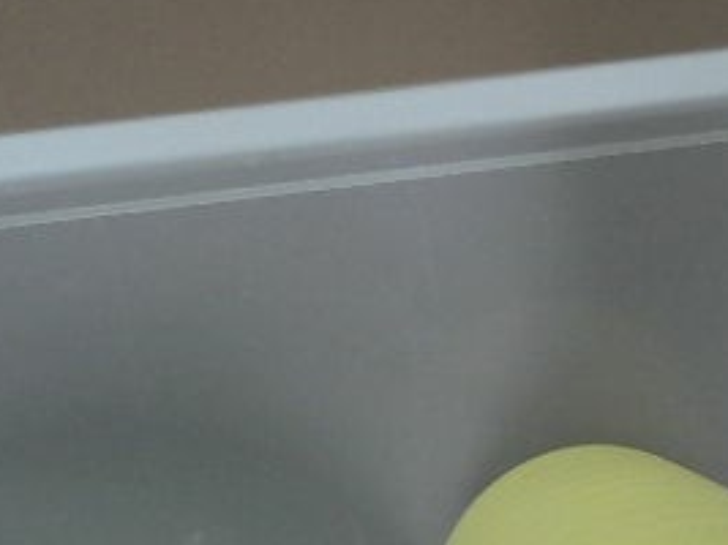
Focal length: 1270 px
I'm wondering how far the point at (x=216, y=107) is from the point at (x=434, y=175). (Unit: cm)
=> Straight line: 4.1 cm.
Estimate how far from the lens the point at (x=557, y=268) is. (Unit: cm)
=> Somewhere near 22.8 cm.
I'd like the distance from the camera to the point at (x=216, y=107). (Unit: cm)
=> Depth: 22.6 cm.
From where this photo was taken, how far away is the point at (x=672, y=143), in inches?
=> Estimated at 8.8 in.
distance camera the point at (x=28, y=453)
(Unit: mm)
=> Depth: 234 mm.
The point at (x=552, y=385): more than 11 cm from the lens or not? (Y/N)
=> Y.
